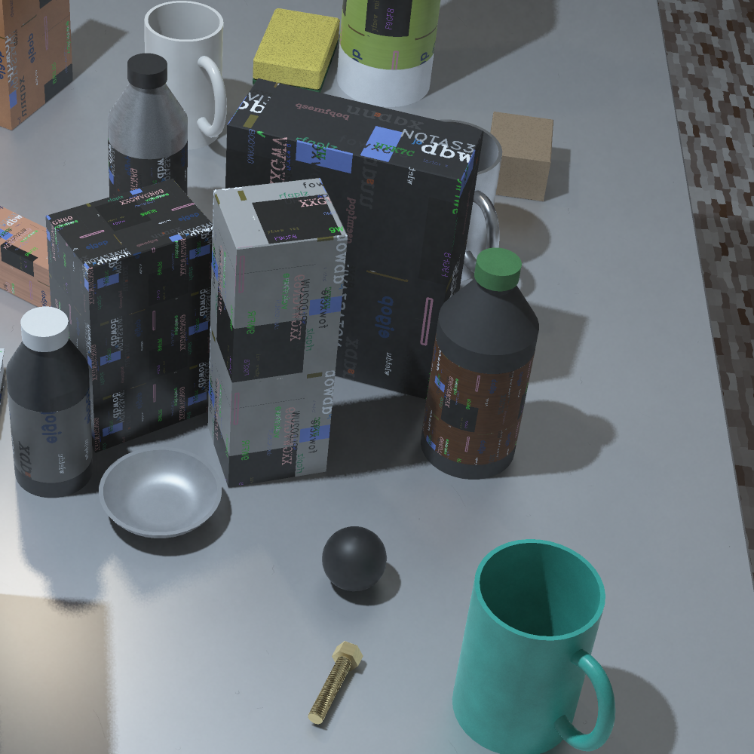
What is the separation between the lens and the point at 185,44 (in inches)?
54.74

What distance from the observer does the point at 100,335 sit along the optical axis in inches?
43.73

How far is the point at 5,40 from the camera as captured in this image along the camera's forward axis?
140.1 centimetres

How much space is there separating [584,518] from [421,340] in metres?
0.174

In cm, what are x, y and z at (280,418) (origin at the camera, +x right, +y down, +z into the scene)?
(-6.5, 2.8, 113.5)

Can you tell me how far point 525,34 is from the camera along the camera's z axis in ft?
5.437

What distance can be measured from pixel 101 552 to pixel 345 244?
0.876 feet

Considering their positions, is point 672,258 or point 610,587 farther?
point 672,258

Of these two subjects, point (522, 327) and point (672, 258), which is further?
point (672, 258)

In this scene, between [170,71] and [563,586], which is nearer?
[563,586]

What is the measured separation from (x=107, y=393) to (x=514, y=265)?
29.3cm

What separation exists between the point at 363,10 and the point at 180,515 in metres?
0.555

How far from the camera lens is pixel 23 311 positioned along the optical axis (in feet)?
4.219

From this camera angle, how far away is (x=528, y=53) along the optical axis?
1630 mm

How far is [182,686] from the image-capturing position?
3.407 ft

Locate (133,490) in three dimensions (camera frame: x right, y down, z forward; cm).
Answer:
(-16.8, 7.8, 115.1)

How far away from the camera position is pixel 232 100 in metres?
1.526
